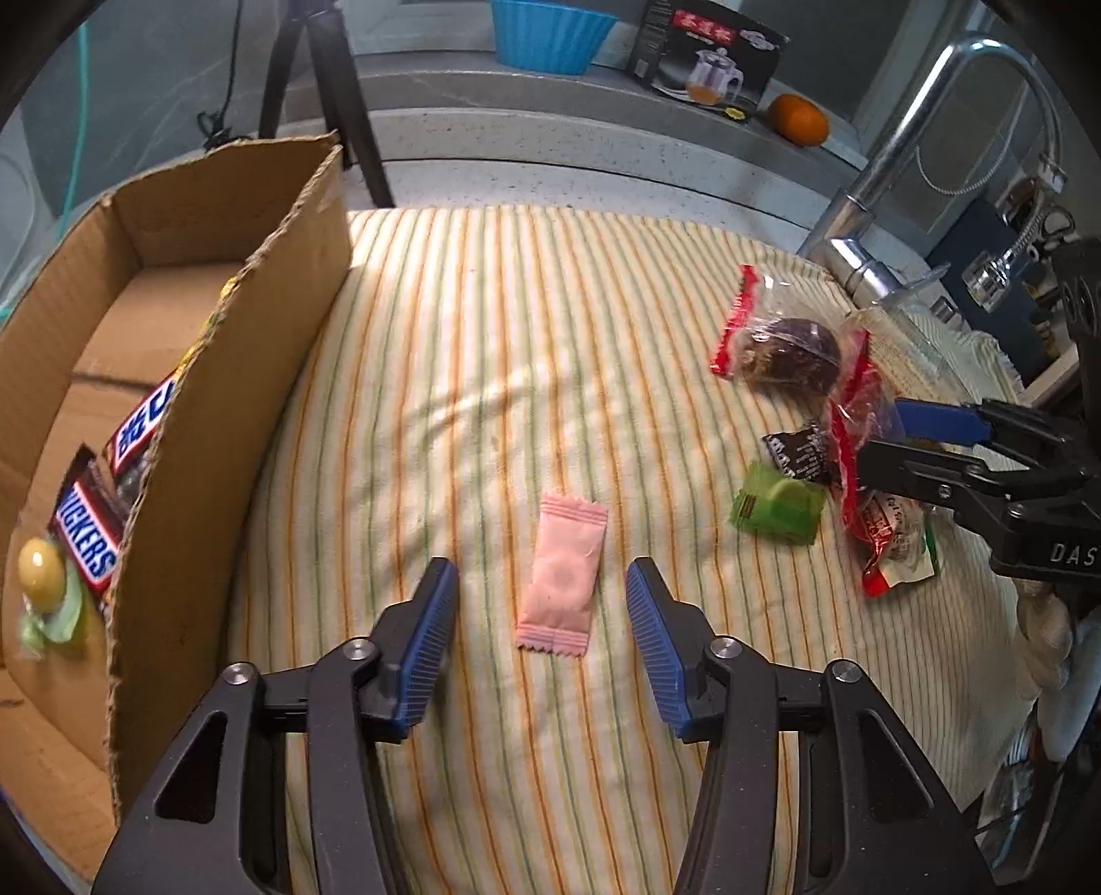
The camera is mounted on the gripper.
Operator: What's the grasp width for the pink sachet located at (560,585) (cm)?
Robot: 2.0 cm.
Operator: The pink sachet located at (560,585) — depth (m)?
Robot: 0.124 m.
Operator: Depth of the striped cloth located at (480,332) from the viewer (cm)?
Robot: 16.2 cm.
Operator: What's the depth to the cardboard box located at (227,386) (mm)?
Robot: 86 mm.
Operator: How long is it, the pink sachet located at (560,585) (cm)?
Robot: 5.1 cm.
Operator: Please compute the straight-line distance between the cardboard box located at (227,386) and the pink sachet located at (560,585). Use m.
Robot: 0.110 m.
